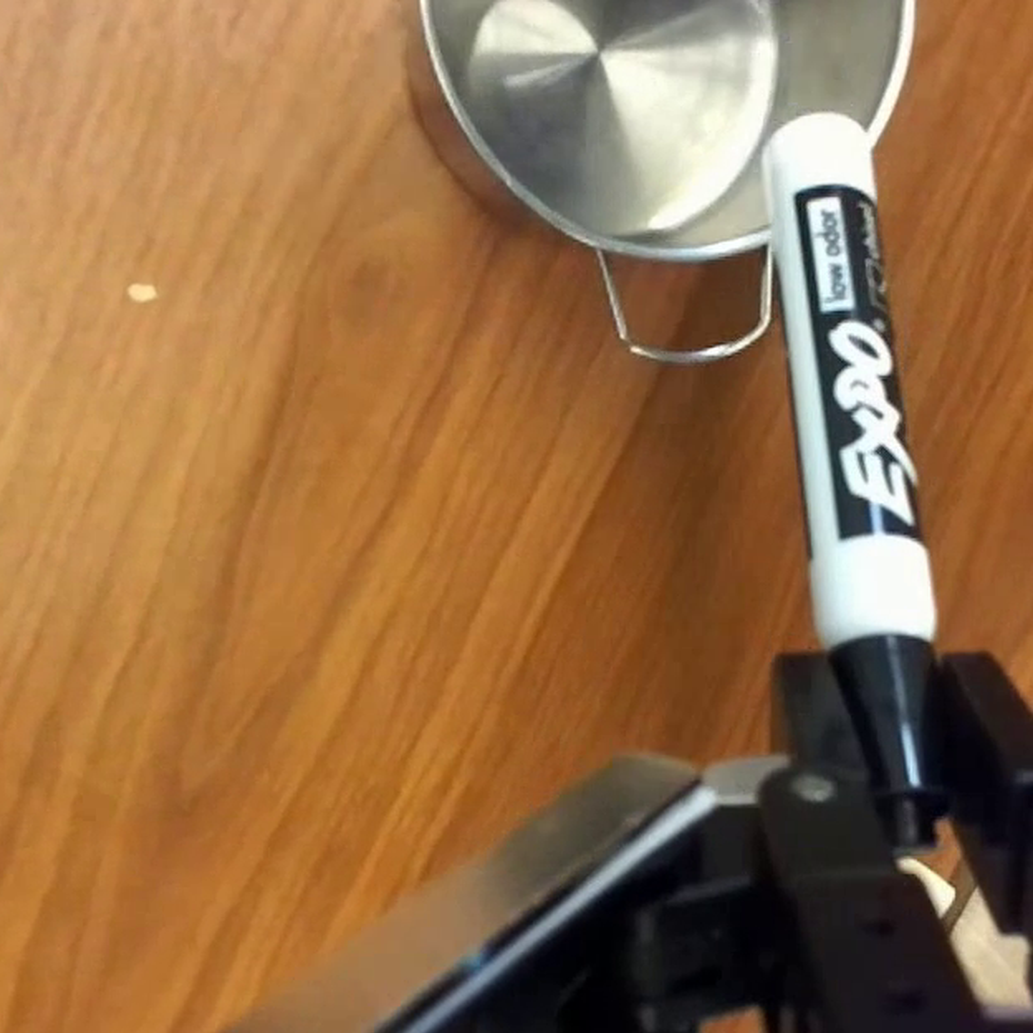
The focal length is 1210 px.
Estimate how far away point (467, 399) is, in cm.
28.9
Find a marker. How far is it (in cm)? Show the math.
Location: (871, 581)
Edge pixels: (799, 459), (908, 445)
Size in the image = sqrt((908 - 799)^2 + (459 - 445)^2) = 110 px
Actual size: about 1.6 cm
Depth = focal length * actual size / size in the image = 1210 * 1.6 / 110 = 17.6 cm
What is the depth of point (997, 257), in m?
0.315
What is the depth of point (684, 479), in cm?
30.8
